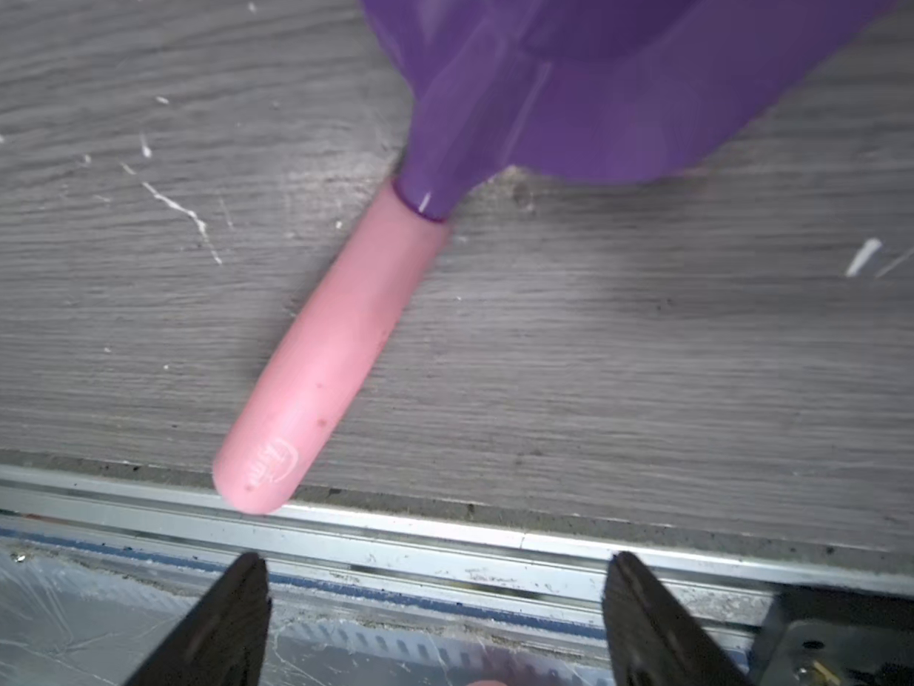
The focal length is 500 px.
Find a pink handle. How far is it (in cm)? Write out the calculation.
Position in the image: (330, 350)
Endpoints: (287, 331), (365, 379)
Apparent span = √((365 - 287)² + (379 - 331)²) = 92 px
Real span ≈ 2.1 cm
Depth = focal length · real span / apparent span = 500 · 2.1 / 92 = 11.4 cm
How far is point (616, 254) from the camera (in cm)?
10.7
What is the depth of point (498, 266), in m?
0.116
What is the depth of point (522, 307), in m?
0.121
